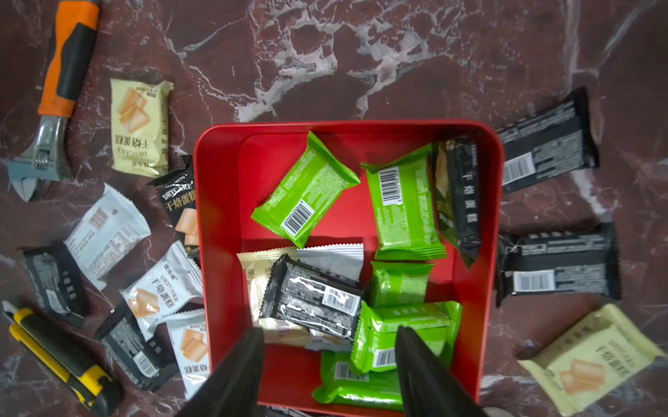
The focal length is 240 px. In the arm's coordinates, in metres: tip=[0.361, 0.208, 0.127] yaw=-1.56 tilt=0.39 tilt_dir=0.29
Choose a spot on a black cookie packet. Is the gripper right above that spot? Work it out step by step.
Black cookie packet: at (312, 296)
Spot straight below the gripper: (343, 257)
Gap right in the picture ≈ -0.022 m
Gap up in the picture ≈ -0.025 m
Picture right, in the arm's axes = (cos(yaw), sin(yaw)) = (cos(-1.56), sin(-1.56)) = (0.011, -1.000)
Picture up, in the arm's axes = (-sin(yaw), cos(yaw)) = (1.000, 0.011)
Move = gap right * picture right + gap up * picture up = -0.022 * (0.011, -1.000) + (-0.025) * (1.000, 0.011) = (-0.025, 0.022) m
New position = tip + move = (0.361, 0.208) + (-0.025, 0.022) = (0.336, 0.230) m
Distance to move = sqrt((-0.025)^2 + 0.022^2) = 0.033 m
Lined up (within 0.02 m)? 0.033 >= 0.02, so no
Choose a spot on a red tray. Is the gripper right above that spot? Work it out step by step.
Red tray: at (202, 216)
Spot straight below the gripper: (343, 257)
Gap right in the picture ≈ -0.093 m
Gap up in the picture ≈ 0.036 m
Picture right, in the arm's axes = (cos(yaw), sin(yaw)) = (cos(-1.56), sin(-1.56)) = (0.011, -1.000)
Picture up, in the arm's axes = (-sin(yaw), cos(yaw)) = (1.000, 0.011)
Move = gap right * picture right + gap up * picture up = -0.093 * (0.011, -1.000) + 0.036 * (1.000, 0.011) = (0.035, 0.093) m
New position = tip + move = (0.361, 0.208) + (0.035, 0.093) = (0.396, 0.301) m
Distance to move = sqrt(0.035^2 + 0.093^2) = 0.099 m
Lined up (within 0.02 m)? 0.099 >= 0.02, so no
